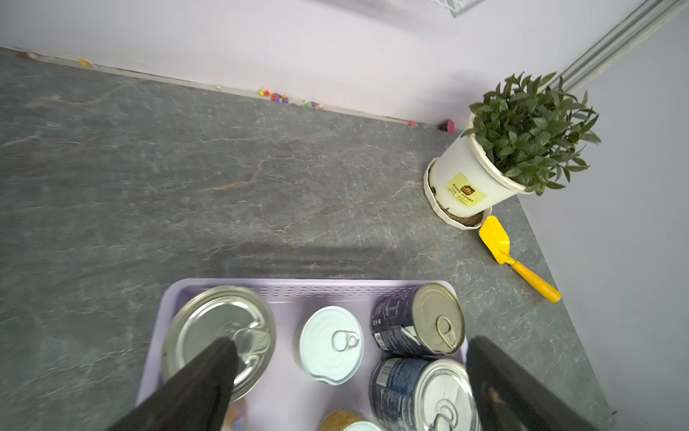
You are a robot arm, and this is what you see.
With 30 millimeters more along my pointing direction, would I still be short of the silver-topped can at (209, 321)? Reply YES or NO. YES
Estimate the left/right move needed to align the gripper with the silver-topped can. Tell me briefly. Roughly 119 millimeters left.
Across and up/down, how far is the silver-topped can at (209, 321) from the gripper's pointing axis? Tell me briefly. Go 119 millimeters left and 83 millimeters down.
